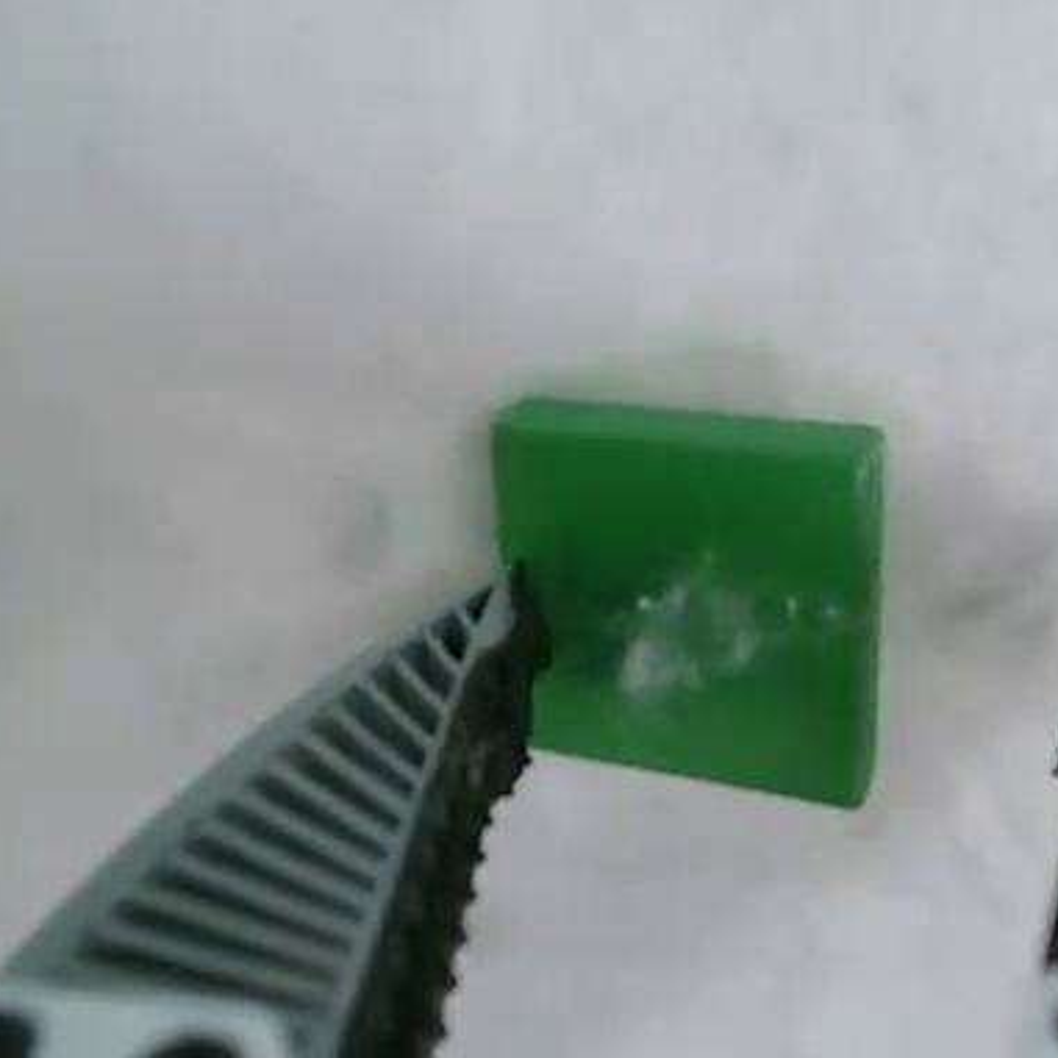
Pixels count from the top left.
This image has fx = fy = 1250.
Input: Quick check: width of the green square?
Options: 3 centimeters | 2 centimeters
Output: 3 centimeters
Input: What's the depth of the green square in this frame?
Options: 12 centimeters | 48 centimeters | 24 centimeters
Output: 12 centimeters
